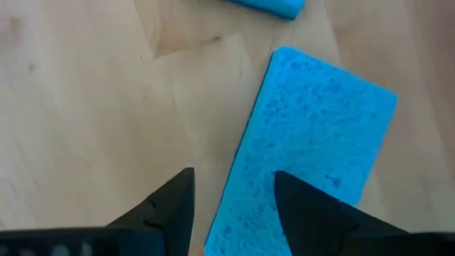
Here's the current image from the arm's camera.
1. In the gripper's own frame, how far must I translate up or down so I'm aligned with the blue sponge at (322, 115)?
up: 2.8cm
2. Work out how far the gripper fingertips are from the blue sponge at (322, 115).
4.7cm
